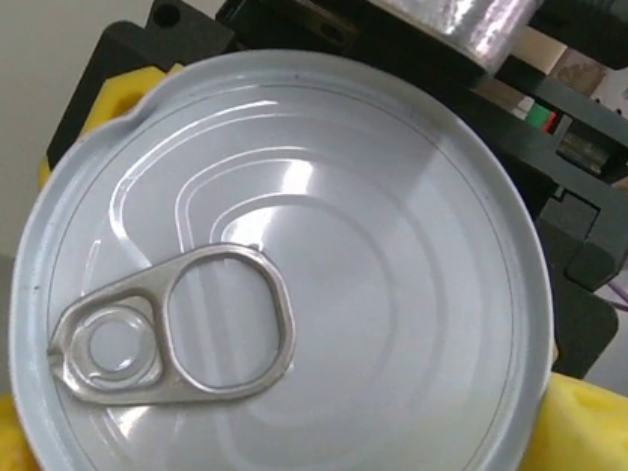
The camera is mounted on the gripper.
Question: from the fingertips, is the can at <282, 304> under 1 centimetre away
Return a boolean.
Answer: false

